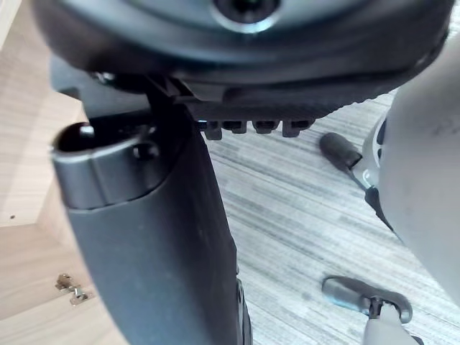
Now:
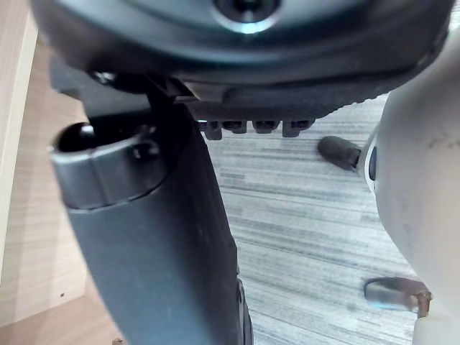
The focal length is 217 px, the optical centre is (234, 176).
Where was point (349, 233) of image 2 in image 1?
[324, 229]
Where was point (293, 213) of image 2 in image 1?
[277, 198]
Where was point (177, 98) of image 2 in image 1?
on the gripper
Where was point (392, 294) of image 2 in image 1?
[348, 293]
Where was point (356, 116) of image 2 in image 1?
[365, 120]
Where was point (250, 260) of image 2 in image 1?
hidden
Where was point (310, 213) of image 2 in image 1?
[293, 201]
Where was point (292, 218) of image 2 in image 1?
[275, 202]
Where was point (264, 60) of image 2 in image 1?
on the gripper
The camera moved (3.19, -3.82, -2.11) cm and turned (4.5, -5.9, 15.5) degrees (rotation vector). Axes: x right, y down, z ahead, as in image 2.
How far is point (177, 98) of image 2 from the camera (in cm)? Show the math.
In image 1: it moves with the camera, so can't triangulate
Estimated depth ≈ 6.3 cm
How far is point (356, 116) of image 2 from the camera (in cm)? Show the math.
In image 1: (365, 120)
Lens distortion: small
Without the rotation = (365, 120) rotated by (-4.5, 5.9, -15.5) degrees = (375, 97)
Parallax in x = 375 - 356 = 19 px
Pixels from centre = 375 - 234 = 141 px
Depth = (focal length · move right - pixels from centre · move ahead) / parallax = (217 · 3.19 - 141 · (-2.11)) / 19 = (692.23 - (-297.51)) / 19 = 989.74 / 19 = 52.1 cm
